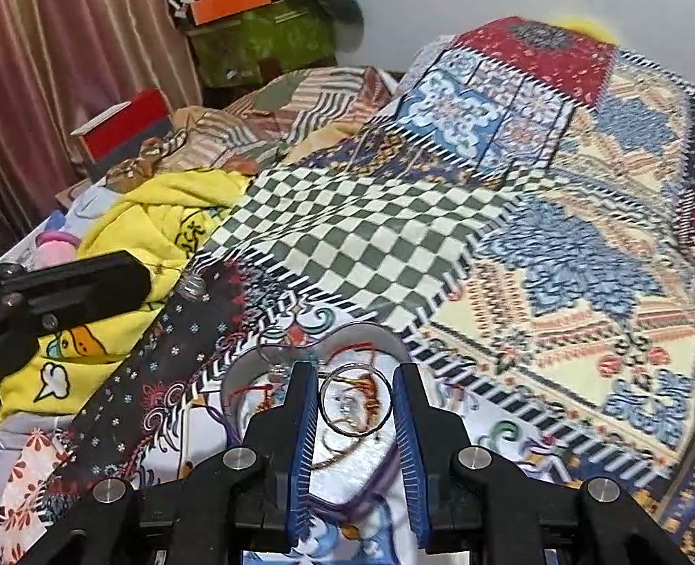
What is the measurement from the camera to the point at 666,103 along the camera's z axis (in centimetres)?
45.3

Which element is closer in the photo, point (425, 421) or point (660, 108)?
point (425, 421)

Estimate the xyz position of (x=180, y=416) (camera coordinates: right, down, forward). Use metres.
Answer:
(-0.101, 0.082, 0.236)

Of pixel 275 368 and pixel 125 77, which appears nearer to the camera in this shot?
pixel 275 368

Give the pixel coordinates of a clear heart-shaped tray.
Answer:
(356, 472)

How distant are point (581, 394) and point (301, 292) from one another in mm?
188

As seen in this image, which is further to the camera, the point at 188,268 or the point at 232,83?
the point at 232,83

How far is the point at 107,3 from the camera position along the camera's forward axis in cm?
124.5

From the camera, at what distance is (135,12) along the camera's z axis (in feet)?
4.371

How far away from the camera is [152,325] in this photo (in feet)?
1.227

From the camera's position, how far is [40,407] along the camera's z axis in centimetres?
37.1

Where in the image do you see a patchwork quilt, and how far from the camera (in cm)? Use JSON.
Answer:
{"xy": [568, 243], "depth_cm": 26.2}

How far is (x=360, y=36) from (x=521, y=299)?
166.6cm

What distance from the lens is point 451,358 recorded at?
23.5 cm

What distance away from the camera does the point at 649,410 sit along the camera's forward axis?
175mm

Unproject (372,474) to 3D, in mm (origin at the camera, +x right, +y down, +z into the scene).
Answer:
(11, 84, 174)

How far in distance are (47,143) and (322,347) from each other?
168.1 cm

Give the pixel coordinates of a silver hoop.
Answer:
(356, 399)

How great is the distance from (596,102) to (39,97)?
1764 mm

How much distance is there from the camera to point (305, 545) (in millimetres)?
176
